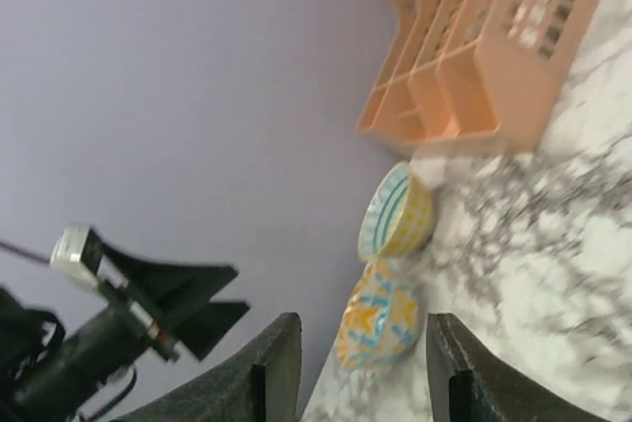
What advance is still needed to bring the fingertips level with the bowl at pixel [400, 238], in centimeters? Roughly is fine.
Roughly 30 centimeters ahead of the tips.
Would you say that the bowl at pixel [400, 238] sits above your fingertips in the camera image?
Yes.
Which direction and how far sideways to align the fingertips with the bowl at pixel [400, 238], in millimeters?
24 millimeters to the right to line up with the bowl at pixel [400, 238].
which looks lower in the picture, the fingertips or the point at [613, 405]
In the picture, the point at [613, 405] appears lower than the fingertips.
